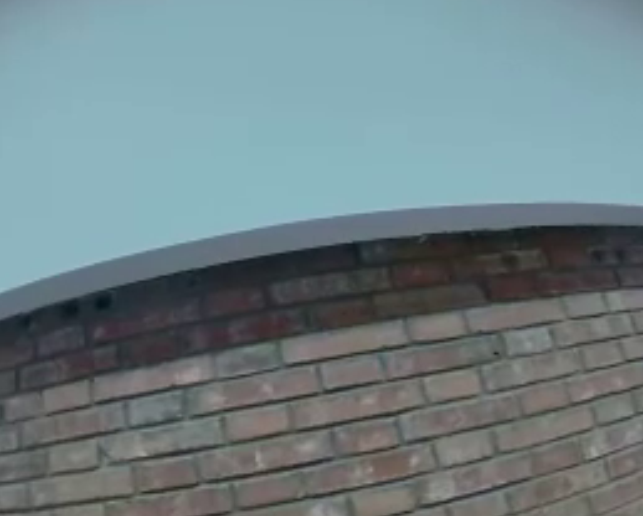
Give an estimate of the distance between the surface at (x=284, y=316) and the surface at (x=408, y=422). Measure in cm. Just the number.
29.6

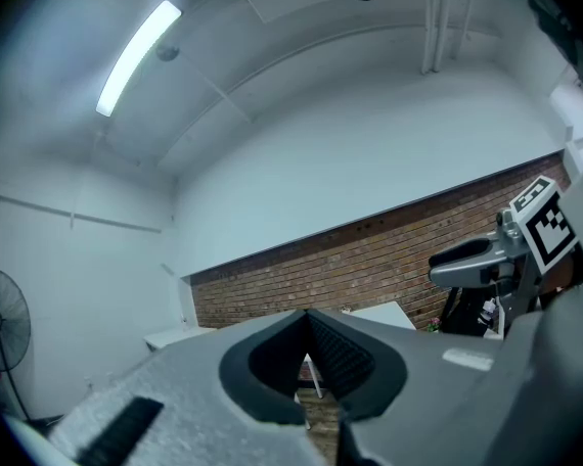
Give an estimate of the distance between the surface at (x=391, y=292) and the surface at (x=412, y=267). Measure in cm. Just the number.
25.3

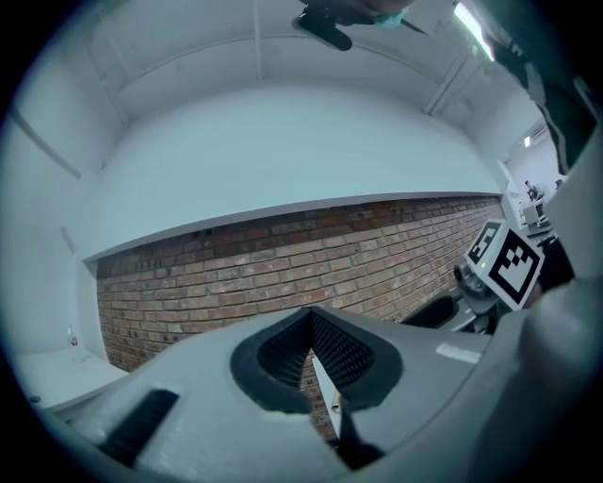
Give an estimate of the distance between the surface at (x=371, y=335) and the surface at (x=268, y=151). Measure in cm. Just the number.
81.0

